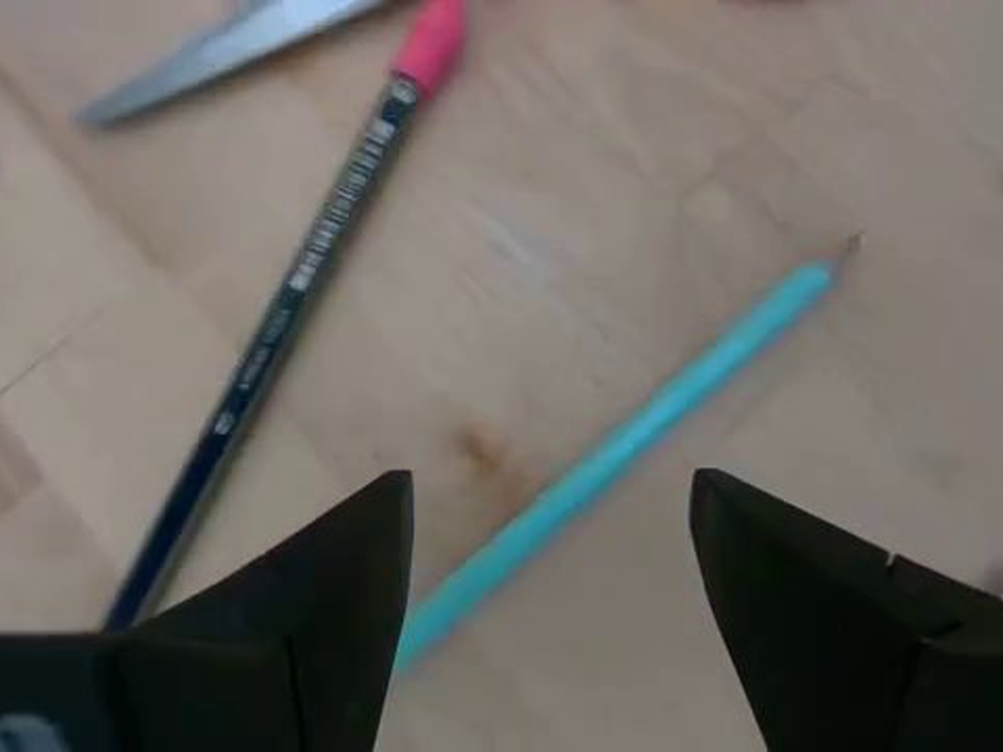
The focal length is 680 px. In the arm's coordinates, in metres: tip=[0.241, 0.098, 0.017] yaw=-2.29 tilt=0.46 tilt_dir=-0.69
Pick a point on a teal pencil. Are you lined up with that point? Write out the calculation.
Teal pencil: pixel (652, 437)
Where the gripper would land: (537, 486)
Offset right in the picture ~ 0.024 m
Offset up in the picture ~ 0.010 m
Picture right, in the arm's axes = (cos(yaw), sin(yaw)) = (cos(-2.29), sin(-2.29)) = (-0.659, -0.752)
Picture up, in the arm's axes = (-sin(yaw), cos(yaw)) = (0.752, -0.659)
Move = offset right * picture right + offset up * picture up = 0.024 * (-0.659, -0.752) + 0.010 * (0.752, -0.659) = (-0.008, -0.025) m
Goal = tip + move = (0.241, 0.098) + (-0.008, -0.025) = (0.233, 0.073) m
Distance to move = sqrt((-0.008)**2 + (-0.025)**2) = 0.026 m
Lined up (within 0.02 m)? 0.026 >= 0.02, so no
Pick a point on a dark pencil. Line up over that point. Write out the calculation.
Dark pencil: pixel (306, 272)
Where the gripper would land: (537, 486)
Offset right in the picture ~ -0.050 m
Offset up in the picture ~ 0.045 m
Picture right, in the arm's axes = (cos(yaw), sin(yaw)) = (cos(-2.29), sin(-2.29)) = (-0.659, -0.752)
Picture up, in the arm's axes = (-sin(yaw), cos(yaw)) = (0.752, -0.659)
Move = offset right * picture right + offset up * picture up = -0.050 * (-0.659, -0.752) + 0.045 * (0.752, -0.659) = (0.067, 0.008) m
Goal = tip + move = (0.241, 0.098) + (0.067, 0.008) = (0.308, 0.106) m
Distance to move = sqrt(0.067**2 + 0.008**2) = 0.067 m
Lined up already (within 0.02 m)? 0.067 >= 0.02, so no
